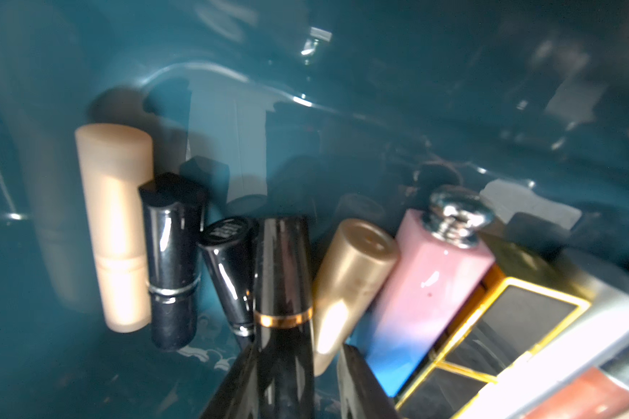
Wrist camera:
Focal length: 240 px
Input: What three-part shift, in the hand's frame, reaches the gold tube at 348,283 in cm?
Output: 1.5 cm to the right, 3.6 cm up, 0.3 cm back
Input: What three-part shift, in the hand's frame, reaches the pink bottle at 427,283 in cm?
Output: 3.6 cm to the right, 4.1 cm up, 0.9 cm back
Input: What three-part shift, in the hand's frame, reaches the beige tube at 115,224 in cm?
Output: 6.3 cm to the left, 4.8 cm up, 1.0 cm forward
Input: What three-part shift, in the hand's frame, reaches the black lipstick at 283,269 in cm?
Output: 0.5 cm to the left, 4.2 cm up, 0.4 cm back
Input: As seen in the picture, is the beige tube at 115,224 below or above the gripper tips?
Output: above
